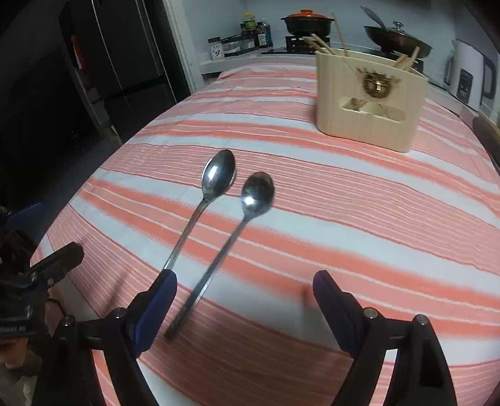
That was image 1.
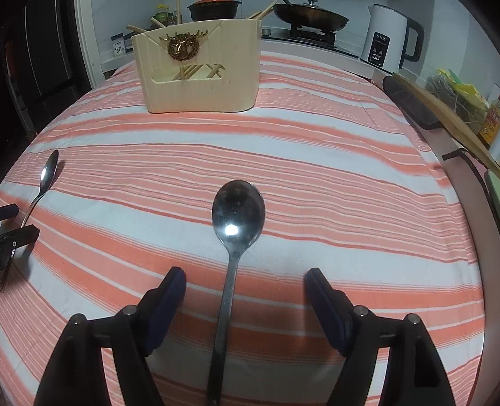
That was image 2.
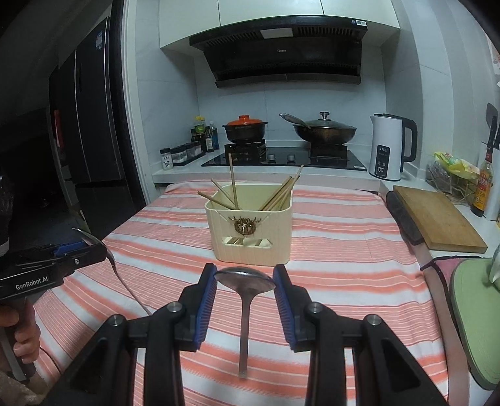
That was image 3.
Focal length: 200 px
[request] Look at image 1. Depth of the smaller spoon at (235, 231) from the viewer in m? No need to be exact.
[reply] 0.19 m.
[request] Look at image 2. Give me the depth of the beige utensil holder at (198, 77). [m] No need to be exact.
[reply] 0.20 m.
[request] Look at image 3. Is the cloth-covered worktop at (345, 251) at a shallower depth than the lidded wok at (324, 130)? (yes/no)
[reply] Yes.
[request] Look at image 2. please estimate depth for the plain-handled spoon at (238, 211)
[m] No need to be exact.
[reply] 0.12 m.
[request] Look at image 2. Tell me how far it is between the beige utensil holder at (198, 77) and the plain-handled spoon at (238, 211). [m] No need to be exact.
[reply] 0.19 m.
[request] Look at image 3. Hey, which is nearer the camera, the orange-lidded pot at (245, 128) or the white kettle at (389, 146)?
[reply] The white kettle.
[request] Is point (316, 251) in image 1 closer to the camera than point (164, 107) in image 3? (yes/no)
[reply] Yes.
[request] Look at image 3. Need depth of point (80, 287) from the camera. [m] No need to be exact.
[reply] 0.32 m.
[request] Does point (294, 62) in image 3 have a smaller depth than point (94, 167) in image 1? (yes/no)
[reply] Yes.
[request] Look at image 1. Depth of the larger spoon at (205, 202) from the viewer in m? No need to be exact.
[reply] 0.22 m.
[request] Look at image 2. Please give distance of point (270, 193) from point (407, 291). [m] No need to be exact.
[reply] 0.14 m.
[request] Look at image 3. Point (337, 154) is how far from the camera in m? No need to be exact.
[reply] 0.88 m.
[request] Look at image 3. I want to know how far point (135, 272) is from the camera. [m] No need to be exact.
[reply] 0.38 m.
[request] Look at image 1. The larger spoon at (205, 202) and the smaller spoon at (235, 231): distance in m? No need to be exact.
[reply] 0.05 m.
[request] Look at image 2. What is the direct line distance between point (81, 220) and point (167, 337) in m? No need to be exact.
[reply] 0.13 m.
